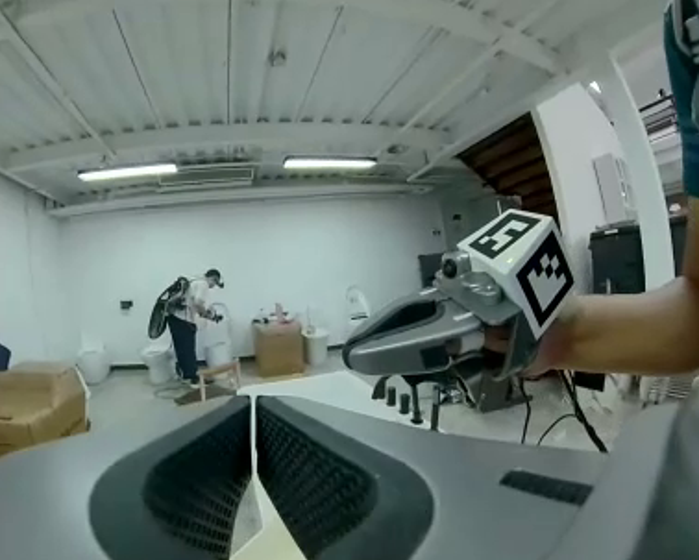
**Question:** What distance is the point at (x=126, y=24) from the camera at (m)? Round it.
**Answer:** 1.0

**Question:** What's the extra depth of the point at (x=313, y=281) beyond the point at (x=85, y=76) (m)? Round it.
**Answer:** 3.6

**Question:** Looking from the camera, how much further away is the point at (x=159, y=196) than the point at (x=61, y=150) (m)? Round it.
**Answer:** 1.6

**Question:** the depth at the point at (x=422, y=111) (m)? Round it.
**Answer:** 2.9

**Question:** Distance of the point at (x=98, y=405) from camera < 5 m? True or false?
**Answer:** True.

